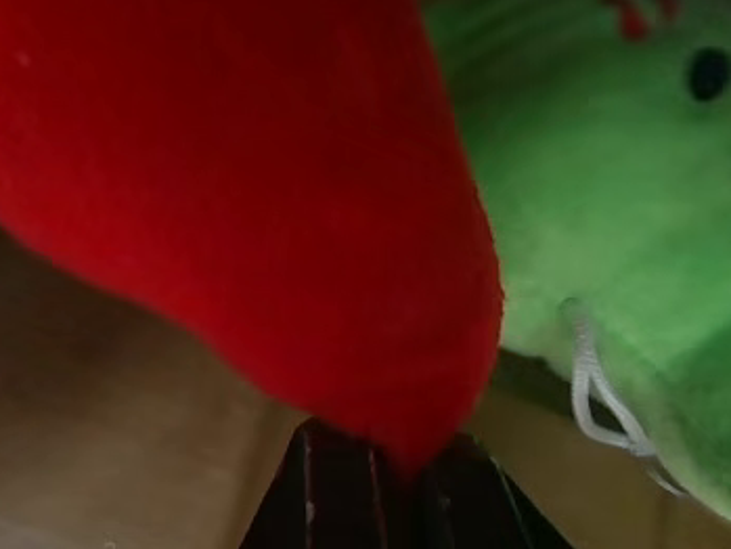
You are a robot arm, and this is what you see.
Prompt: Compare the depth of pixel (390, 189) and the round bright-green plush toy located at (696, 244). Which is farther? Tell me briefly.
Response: the round bright-green plush toy located at (696, 244)

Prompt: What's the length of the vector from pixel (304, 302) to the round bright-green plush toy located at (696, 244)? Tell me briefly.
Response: Around 0.077 metres.

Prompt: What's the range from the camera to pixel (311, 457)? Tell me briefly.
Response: About 0.075 metres.

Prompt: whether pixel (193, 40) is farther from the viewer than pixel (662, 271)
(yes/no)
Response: No

